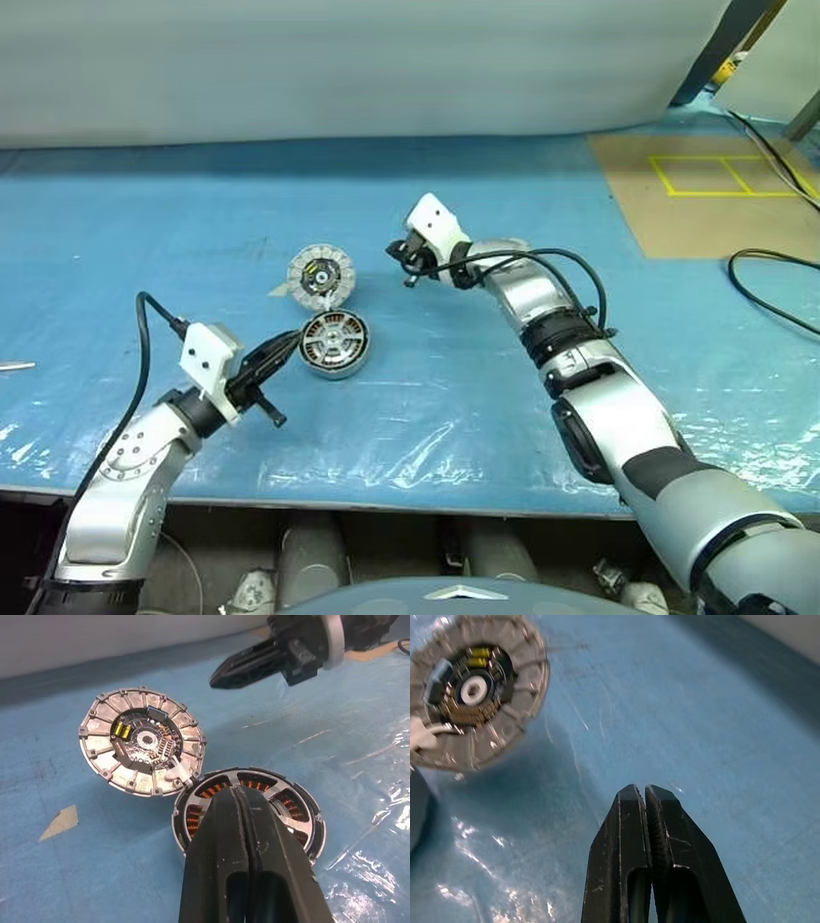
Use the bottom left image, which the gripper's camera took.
The estimated depth of the black spoked rotor located at 280,787 from the camera is 17.8 cm.
The camera depth at pixel 135,787 is 16.5 cm.
The estimated depth of pixel 306,640 from the camera is 20.7 cm.
Relative to the camera, pixel 228,800 sits at a depth of 8.5 cm.
Relative to the camera, pixel 353,781 sits at a depth of 24.0 cm.
From the lens, pixel 168,912 is about 14.9 cm away.
Seen from the camera, pixel 334,723 lies at a depth of 32.6 cm.
From where the picture was taken, pixel 354,886 is about 16.3 cm away.
